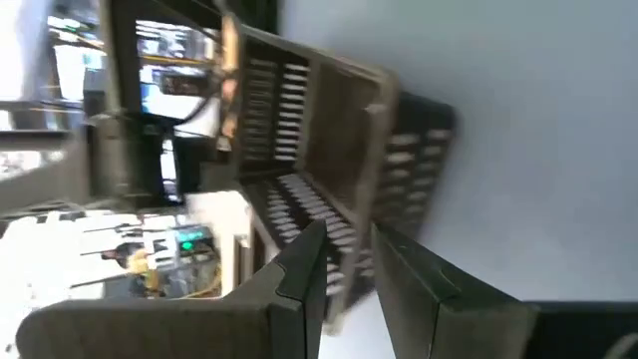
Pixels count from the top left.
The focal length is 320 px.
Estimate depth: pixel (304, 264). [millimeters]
~74 mm.

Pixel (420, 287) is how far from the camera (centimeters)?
~6.8 cm.

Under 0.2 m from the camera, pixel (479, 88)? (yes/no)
Yes.

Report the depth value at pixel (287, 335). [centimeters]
~4.8 cm.

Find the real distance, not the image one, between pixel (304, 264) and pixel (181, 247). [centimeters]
~459.4 cm.

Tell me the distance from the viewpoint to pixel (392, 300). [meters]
~0.087 m.

